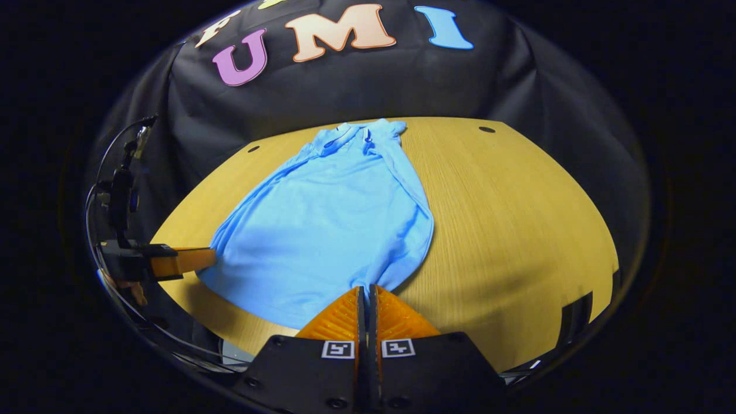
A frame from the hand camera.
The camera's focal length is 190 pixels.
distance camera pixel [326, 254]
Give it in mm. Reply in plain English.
Depth: 212 millimeters.
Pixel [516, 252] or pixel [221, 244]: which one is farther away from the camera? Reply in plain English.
I think pixel [221, 244].
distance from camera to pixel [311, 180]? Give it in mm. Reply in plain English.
It's 333 millimeters away.
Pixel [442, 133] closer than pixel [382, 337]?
No.
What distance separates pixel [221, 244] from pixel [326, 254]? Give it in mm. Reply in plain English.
Best guess: 184 millimeters.
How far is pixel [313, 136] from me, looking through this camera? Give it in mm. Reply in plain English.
It's 549 millimeters away.
